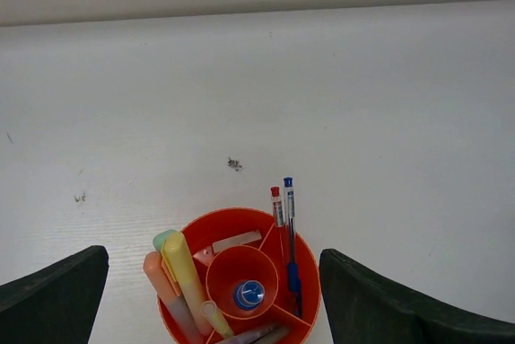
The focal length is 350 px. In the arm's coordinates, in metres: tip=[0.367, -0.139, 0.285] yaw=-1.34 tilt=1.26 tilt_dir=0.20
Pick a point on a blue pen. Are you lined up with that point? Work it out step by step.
Blue pen: pixel (294, 284)
Going straight down, the gripper lands at: (204, 299)
Error right in the picture: about 0.088 m
Error up in the picture: about 0.022 m
Picture right, in the arm's axes = (cos(yaw), sin(yaw)) = (cos(-1.34), sin(-1.34)) = (0.229, -0.973)
Picture up, in the arm's axes = (-sin(yaw), cos(yaw)) = (0.973, 0.229)
Move = error right * picture right + error up * picture up = 0.088 * (0.229, -0.973) + 0.022 * (0.973, 0.229) = (0.042, -0.081) m
New position = tip + move = (0.367, -0.139) + (0.042, -0.081) = (0.409, -0.220) m
Distance to move = sqrt(0.042^2 + (-0.081)^2) = 0.091 m
Lined up (within 0.02 m)? 0.091 >= 0.02, so no
